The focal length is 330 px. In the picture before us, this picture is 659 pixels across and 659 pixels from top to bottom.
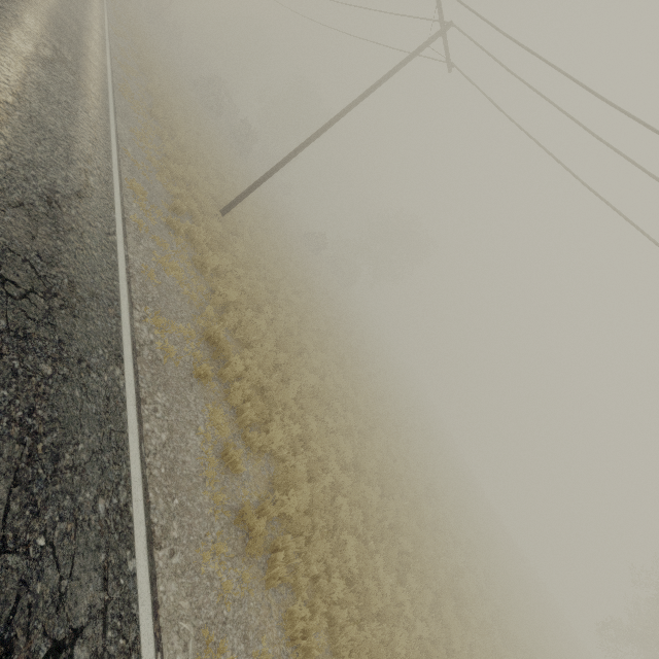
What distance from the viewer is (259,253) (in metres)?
17.8

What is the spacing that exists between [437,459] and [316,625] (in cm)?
2183

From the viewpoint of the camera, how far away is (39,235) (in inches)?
216

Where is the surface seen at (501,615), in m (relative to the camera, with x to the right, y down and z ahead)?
(7.88, 13.05, 15.05)

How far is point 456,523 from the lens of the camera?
19344 millimetres

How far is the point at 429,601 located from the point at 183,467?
8513 millimetres

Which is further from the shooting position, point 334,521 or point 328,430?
point 328,430

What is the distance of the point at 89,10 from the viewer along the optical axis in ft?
57.5

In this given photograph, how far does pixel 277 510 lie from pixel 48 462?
3.83 metres

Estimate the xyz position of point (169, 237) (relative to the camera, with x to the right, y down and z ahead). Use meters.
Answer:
(-4.91, -2.83, 10.11)

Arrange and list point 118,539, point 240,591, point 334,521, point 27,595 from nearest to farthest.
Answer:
point 27,595 < point 118,539 < point 240,591 < point 334,521

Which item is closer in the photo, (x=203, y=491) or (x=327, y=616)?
(x=203, y=491)

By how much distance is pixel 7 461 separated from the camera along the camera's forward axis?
11.1 ft

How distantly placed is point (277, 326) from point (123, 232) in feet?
21.1

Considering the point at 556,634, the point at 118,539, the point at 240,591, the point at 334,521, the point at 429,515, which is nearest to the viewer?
the point at 118,539

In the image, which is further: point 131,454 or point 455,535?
point 455,535

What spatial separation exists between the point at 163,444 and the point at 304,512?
4.15 meters

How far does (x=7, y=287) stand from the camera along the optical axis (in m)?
4.46

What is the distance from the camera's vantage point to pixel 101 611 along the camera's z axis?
10.9 ft

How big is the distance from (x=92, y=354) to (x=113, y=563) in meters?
2.88
